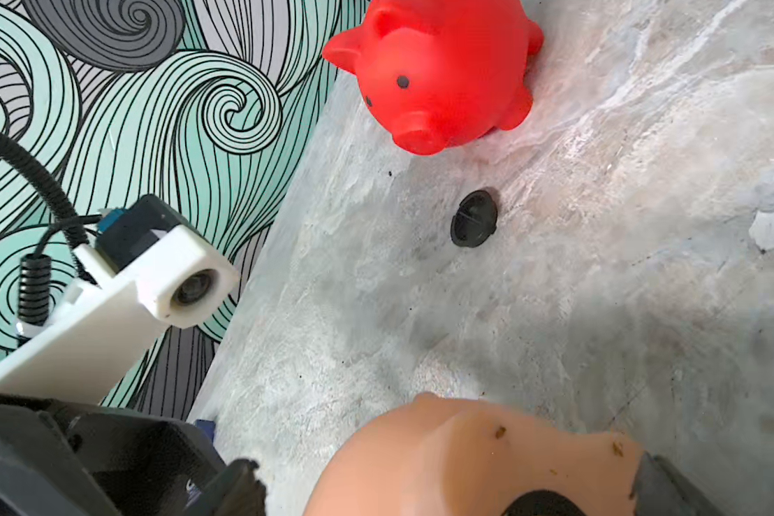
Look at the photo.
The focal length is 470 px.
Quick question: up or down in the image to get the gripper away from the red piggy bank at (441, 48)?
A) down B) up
A
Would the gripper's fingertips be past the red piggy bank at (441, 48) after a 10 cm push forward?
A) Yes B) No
B
